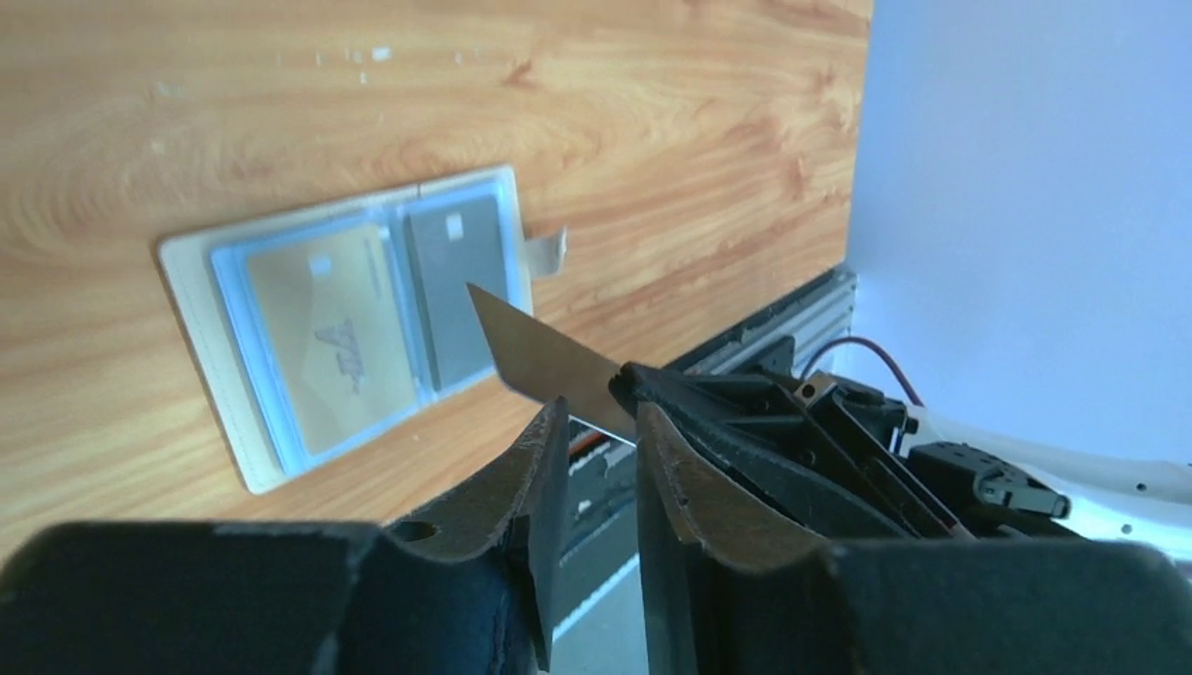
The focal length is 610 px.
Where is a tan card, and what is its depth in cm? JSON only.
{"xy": [321, 277], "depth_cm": 23.7}
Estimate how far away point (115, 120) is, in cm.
18.5
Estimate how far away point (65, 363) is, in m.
0.188
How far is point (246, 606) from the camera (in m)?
0.031
